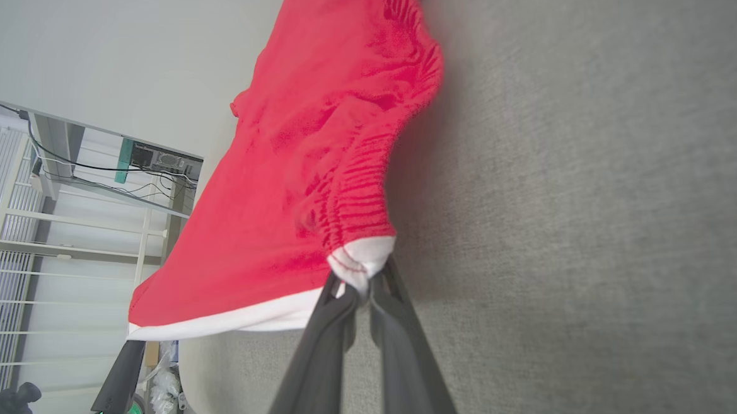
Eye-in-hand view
1. ok so the point at 81,8 and the point at 14,281, which one is further away from the camera in this shot
The point at 14,281
2. Which one is more in the foreground, the point at 123,81 or the point at 518,121?
The point at 518,121
3. depth from camera for the point at 171,411
1272 mm
